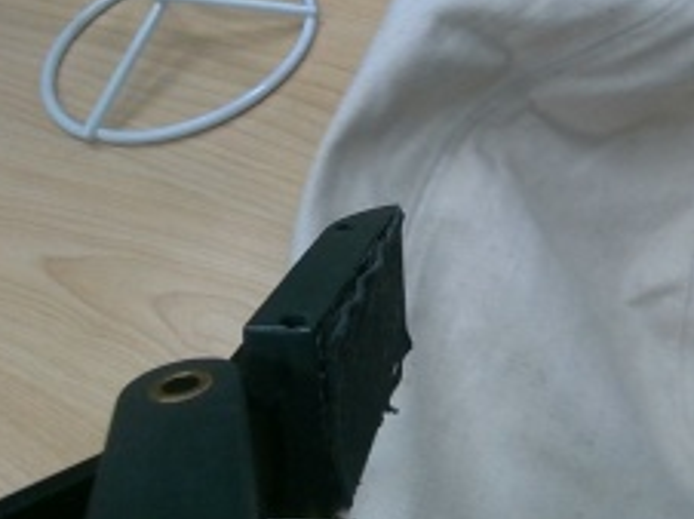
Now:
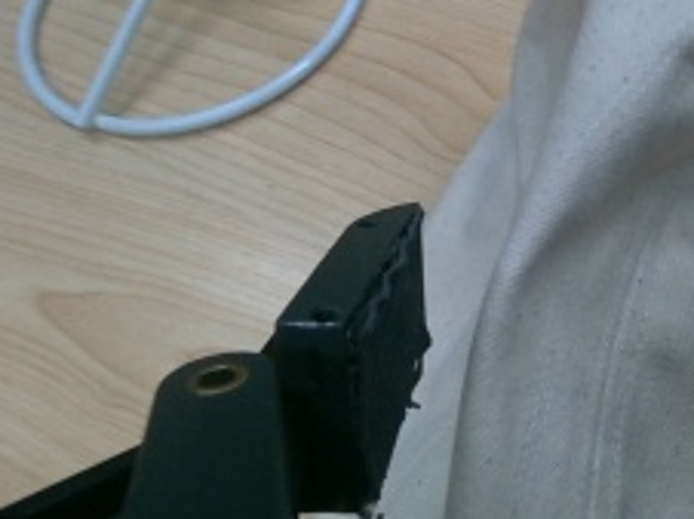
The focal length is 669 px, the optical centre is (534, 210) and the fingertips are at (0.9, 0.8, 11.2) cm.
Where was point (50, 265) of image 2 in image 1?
[55, 238]
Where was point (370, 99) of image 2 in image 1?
[311, 112]
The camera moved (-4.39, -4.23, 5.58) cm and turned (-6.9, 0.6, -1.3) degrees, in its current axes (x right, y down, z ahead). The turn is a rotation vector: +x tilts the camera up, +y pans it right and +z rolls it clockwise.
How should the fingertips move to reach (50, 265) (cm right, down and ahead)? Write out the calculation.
Same point in image 1: (55, 238)
Lens distortion: small
Corrected for the turn = (55, 238) rotated by (6.9, -0.6, 1.3) degrees = (43, 146)
Disparity in y = 146 − 265 = -119 px
Pixels from centre = 146 − 210 = -64 px
Depth = (focal length × move down − pixels from centre × move ahead) ÷ disparity = (669 × (-4.23) − (-64) × 5.58) ÷ (-119) = (-2829.87 − (-357.12)) ÷ (-119) = -2472.75 ÷ (-119) = 20.8 cm
Right of the camera ≈ -15.2 cm
Down from the camera ≈ 1.7 cm
Offset = (right, down, depth) − fingertips = (-15.2, 1.7, 20.8) − (0.9, 0.8, 11.2) = (-16.1, 0.9, 9.6) cm
Is that point where the fingertips would close? no
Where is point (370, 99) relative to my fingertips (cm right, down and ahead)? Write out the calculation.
Same point in image 1: (311, 112)
Lens distortion: small
Corrected for the turn = (311, 112) rotated by (6.9, -0.6, 1.3) degrees = (301, 22)
Disparity in y = 22 − 99 = -77 px
Pixels from centre = 22 − 210 = -188 px
Depth = (focal length × move down − pixels from centre × move ahead) ÷ disparity = (669 × (-4.23) − (-188) × 5.58) ÷ (-77) = (-2829.87 − (-1049.04)) ÷ (-77) = -1780.83 ÷ (-77) = 23.1 cm
Right of the camera = (x − centre x) × depth ÷ focal length = (370 − 534) × 23.1 ÷ 669 = -5.7 cm
Down from the camera = (y − centre y) × depth ÷ focal length = (99 − 210) × 23.1 ÷ 669 = -3.8 cm
Offset = (right, down, depth) − fingertips = (-5.7, -3.8, 23.1) − (0.9, 0.8, 11.2) = (-6.6, -4.6, 11.9) cm
Is that point where the fingertips would close? no
